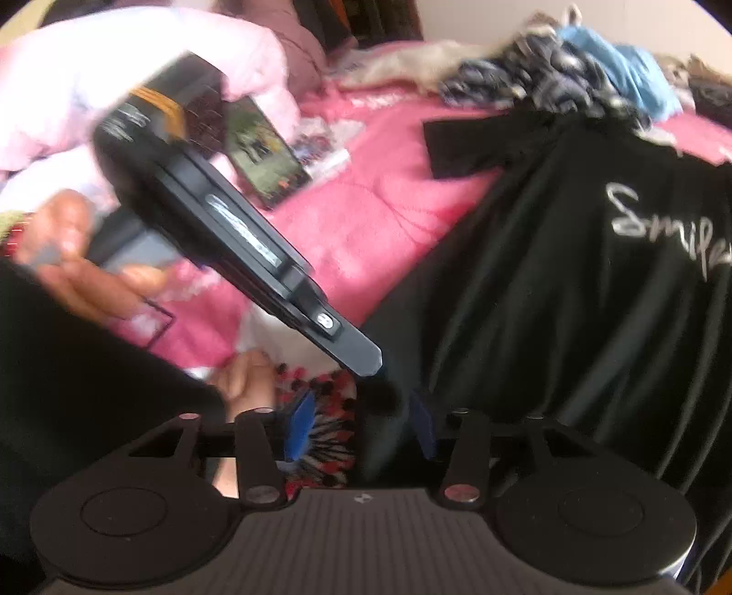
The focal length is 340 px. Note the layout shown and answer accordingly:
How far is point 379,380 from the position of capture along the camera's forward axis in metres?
0.210

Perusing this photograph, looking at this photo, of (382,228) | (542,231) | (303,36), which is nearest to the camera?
(542,231)

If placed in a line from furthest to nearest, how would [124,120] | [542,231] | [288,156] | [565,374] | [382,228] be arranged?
1. [288,156]
2. [382,228]
3. [542,231]
4. [565,374]
5. [124,120]

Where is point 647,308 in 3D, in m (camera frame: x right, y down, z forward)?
(0.205, -0.008, 0.184)

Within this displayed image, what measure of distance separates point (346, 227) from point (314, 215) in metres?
0.047

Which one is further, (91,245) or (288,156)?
(288,156)

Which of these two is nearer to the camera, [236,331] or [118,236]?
[118,236]

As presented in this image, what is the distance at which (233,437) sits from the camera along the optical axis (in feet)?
0.274

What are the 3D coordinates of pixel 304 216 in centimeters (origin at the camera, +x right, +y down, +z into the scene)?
(-6.0, -10.7, 34.3)

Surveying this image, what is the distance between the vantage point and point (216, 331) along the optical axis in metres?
0.277

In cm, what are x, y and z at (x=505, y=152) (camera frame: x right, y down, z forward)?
(15.6, -18.3, 32.0)

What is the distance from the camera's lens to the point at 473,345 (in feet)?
0.678

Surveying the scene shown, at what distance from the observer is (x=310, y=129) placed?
1.638 ft

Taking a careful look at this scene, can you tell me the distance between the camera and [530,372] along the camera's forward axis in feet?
0.610

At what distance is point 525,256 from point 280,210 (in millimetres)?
261

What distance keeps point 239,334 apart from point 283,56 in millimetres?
388

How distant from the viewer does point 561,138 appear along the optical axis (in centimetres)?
32.5

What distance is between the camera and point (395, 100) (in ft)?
1.632

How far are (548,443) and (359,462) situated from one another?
13.1 centimetres

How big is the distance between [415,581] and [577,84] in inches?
21.07

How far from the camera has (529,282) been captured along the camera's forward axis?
0.222 metres

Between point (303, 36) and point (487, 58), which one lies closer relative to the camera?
point (487, 58)

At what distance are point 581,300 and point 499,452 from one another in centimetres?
17.4
